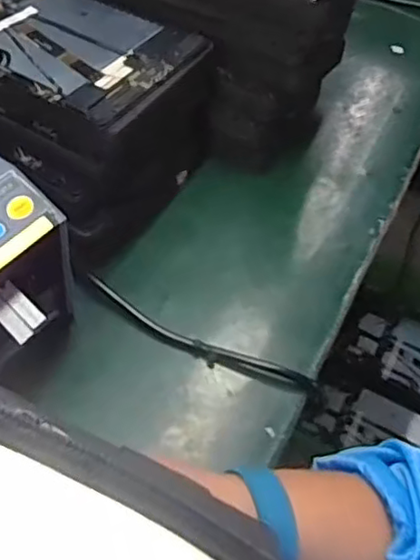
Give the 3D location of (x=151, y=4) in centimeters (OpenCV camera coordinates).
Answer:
(-5.1, -24.4, 51.1)

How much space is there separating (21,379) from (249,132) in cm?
28.5

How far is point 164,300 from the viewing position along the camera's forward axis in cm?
48.4

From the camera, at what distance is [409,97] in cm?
66.1

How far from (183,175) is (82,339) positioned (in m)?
0.18

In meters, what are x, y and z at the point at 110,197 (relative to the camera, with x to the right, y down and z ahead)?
(-0.077, -0.063, 0.464)

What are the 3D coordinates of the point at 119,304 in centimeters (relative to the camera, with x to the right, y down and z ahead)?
(-6.9, 1.7, 47.2)

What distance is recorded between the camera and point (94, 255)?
47.3 centimetres

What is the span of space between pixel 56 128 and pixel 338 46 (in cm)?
30.8

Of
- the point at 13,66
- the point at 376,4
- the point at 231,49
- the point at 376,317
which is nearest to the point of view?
the point at 13,66

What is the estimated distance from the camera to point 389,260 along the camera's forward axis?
1141 mm

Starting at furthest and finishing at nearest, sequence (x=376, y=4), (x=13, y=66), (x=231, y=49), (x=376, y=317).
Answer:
(x=376, y=317), (x=376, y=4), (x=231, y=49), (x=13, y=66)

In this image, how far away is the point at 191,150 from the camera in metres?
0.56

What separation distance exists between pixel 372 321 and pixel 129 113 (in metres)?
0.81

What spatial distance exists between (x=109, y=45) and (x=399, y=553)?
38.8 cm

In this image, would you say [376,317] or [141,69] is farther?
[376,317]

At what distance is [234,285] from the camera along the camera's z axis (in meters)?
0.51

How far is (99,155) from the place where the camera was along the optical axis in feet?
1.42

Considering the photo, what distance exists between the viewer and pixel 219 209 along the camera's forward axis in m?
0.56

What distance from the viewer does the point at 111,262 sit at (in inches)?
19.13

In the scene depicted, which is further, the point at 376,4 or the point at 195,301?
the point at 376,4

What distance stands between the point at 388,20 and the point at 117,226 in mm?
475

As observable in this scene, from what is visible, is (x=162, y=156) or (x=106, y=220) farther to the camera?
(x=162, y=156)
